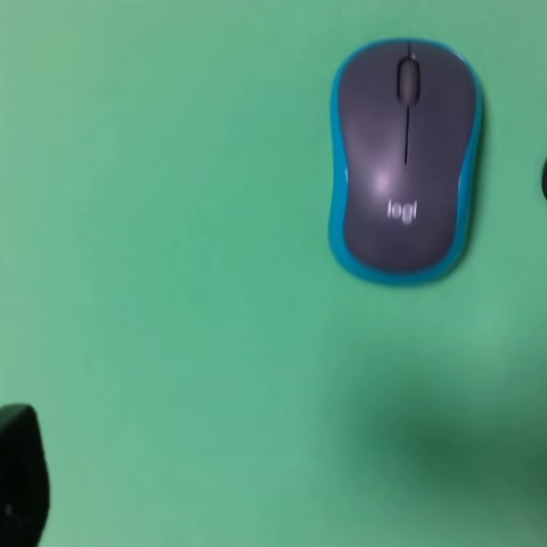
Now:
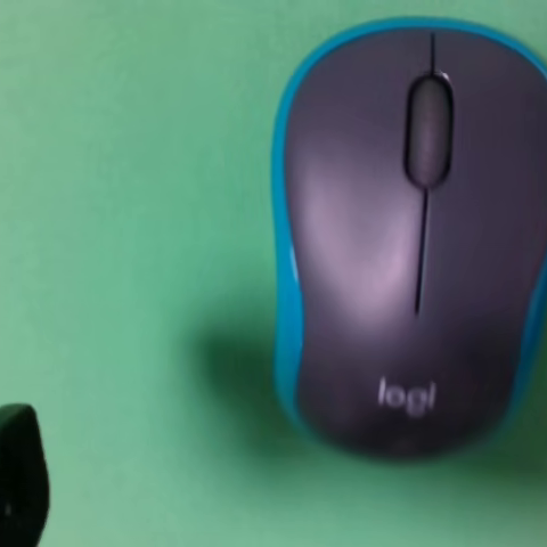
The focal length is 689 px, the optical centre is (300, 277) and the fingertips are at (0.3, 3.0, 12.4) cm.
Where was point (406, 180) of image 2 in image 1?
[398, 103]
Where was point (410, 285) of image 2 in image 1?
[402, 150]
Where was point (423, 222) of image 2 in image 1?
[407, 121]
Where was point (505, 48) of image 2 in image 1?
[443, 49]
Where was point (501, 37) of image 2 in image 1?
[441, 45]
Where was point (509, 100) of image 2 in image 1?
[449, 70]
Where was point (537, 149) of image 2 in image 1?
[463, 92]
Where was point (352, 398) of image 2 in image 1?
[373, 218]
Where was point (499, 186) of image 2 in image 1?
[445, 108]
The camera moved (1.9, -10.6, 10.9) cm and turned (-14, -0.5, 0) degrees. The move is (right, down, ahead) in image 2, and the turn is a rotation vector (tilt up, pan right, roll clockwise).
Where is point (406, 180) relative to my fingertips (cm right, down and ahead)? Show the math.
Same point in image 1: (398, 103)
Lens distortion: small
Without the rotation = (398, 103) rotated by (14, 0.5, 0) degrees = (414, -92)
Disparity in y = -92 − 180 = -272 px
Pixels from centre = -92 − 277 = -369 px
Depth = (focal length × move down − pixels from centre × move ahead) ÷ disparity = (689 × (-10.6) − (-369) × 10.9) ÷ (-272) = (-7303.4 − (-4022.1)) ÷ (-272) = -3281.3 ÷ (-272) = 12.1 cm
Right of the camera = (x − centre x) × depth ÷ focal length = (406 − 300) × 12.1 ÷ 689 = 1.9 cm
Down from the camera = (y − centre y) × depth ÷ focal length = (180 − 277) × 12.1 ÷ 689 = -1.7 cm
From the fingertips = (right, down, depth) − fingertips = (1.9, -1.7, 12.1) − (0.3, 3.0, 12.4) = (1.6, -4.7, -0.3) cm
Between the fingers? no
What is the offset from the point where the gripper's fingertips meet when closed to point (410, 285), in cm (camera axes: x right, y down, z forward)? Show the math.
Same point in image 1: (402, 150)
Lens distortion: small
Without the rotation = (402, 150) rotated by (14, 0.5, 0) degrees = (417, -37)
Disparity in y = -37 − 285 = -322 px
Pixels from centre = -37 − 277 = -314 px
Depth = (focal length × move down − pixels from centre × move ahead) ÷ disparity = (689 × (-10.6) − (-314) × 10.9) ÷ (-322) = (-7303.4 − (-3422.6)) ÷ (-322) = -3880.8 ÷ (-322) = 12.1 cm
Right of the camera = (x − centre x) × depth ÷ focal length = (410 − 300) × 12.1 ÷ 689 = 1.9 cm
Down from the camera = (y − centre y) × depth ÷ focal length = (285 − 277) × 12.1 ÷ 689 = 0.1 cm
From the fingertips = (right, down, depth) − fingertips = (1.9, 0.1, 12.1) − (0.3, 3.0, 12.4) = (1.6, -2.9, -0.3) cm
Between the fingers? no
